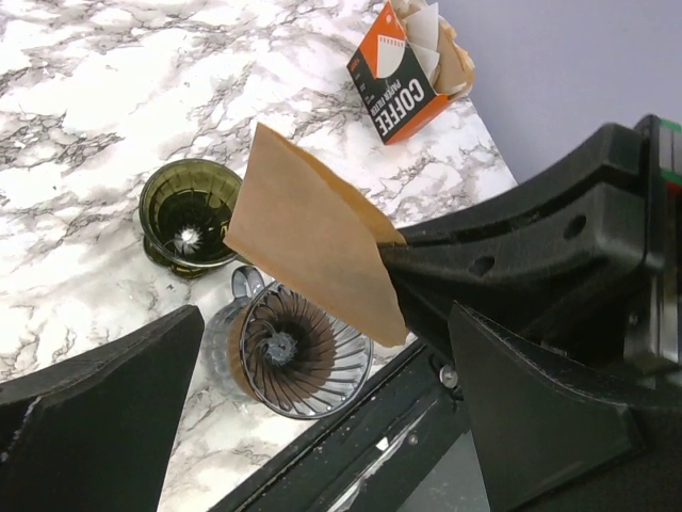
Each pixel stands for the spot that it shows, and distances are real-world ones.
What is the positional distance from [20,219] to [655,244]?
0.48 meters

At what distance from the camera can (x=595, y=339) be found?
133 millimetres

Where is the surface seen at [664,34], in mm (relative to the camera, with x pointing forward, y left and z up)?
(542, -419, 296)

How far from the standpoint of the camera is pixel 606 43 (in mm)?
589

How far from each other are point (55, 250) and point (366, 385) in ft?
1.20

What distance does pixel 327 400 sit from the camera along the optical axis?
1.073 ft

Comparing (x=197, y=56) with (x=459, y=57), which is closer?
(x=459, y=57)

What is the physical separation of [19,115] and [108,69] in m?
0.10

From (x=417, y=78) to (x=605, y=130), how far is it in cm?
43.4

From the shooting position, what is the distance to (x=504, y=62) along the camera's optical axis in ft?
2.30

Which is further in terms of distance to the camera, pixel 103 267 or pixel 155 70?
pixel 155 70

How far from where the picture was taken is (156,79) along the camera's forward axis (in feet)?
1.57

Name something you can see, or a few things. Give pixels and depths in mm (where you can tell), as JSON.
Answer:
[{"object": "clear glass cup", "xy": [304, 347]}, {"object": "orange box", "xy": [401, 92], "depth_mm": 544}]

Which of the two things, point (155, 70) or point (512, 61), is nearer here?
point (155, 70)

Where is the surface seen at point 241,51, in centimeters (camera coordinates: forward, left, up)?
(54.1, 13.5, 27.3)

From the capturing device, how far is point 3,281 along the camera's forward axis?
14.58 inches

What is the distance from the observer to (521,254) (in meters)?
0.12

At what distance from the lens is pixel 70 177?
0.41 m
